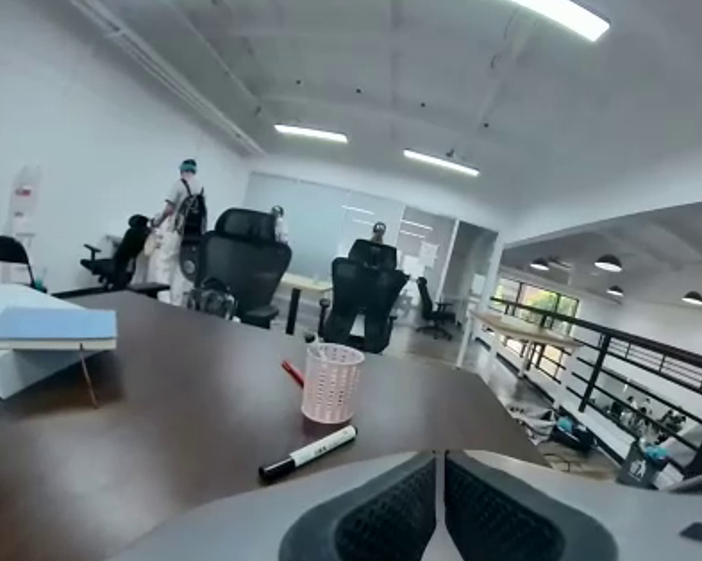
Between point x=349, y=460 and the holder at x=333, y=383, the distance is 11 centimeters.
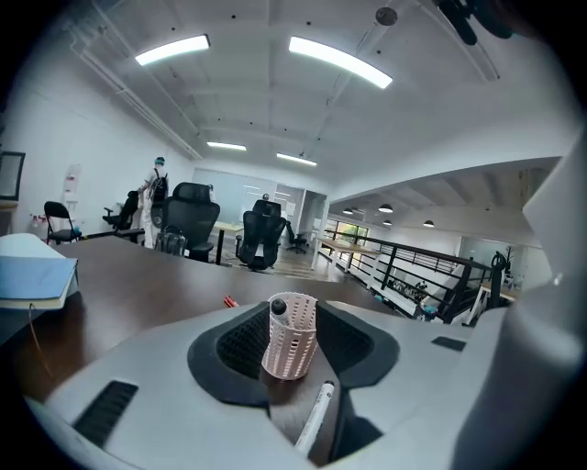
Between point x=419, y=209 and point x=323, y=177, the distance is 454 centimeters.
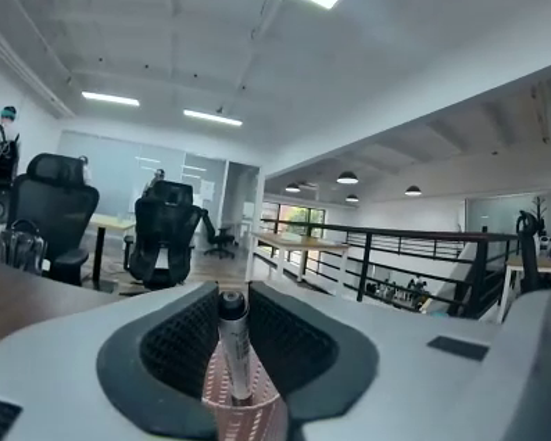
Between point x=122, y=132 and point x=108, y=36, the distance is 229 centimeters.
